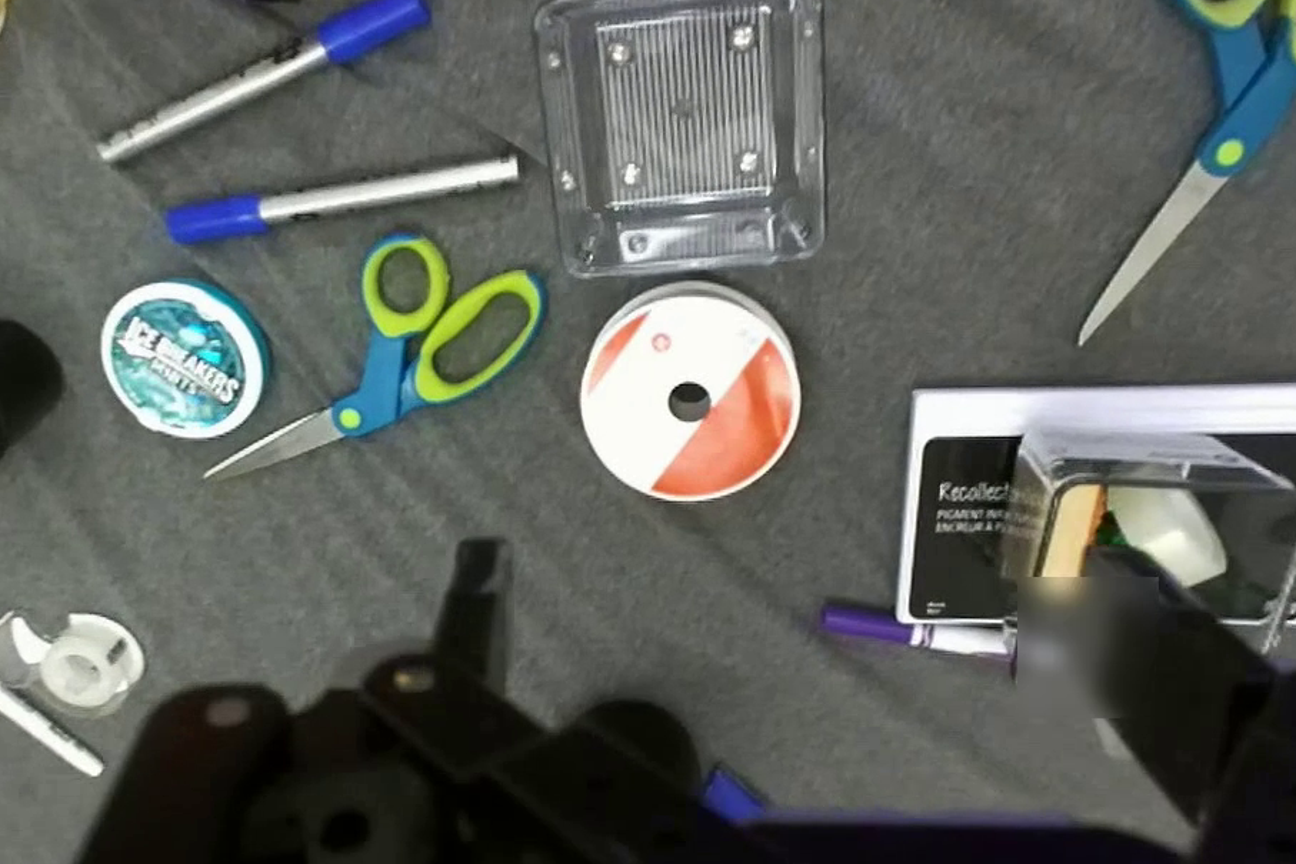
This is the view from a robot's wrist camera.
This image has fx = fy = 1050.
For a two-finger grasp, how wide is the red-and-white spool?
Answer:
About 10.0 centimeters across.
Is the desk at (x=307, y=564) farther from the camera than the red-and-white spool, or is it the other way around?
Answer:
The desk is farther.
